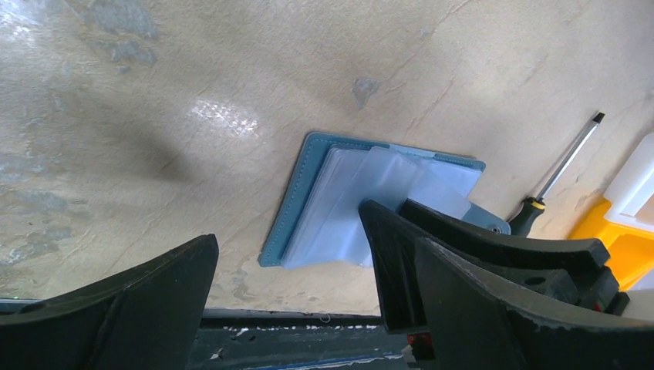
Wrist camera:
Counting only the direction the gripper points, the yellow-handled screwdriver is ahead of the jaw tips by 13 cm.
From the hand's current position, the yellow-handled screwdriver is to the right.
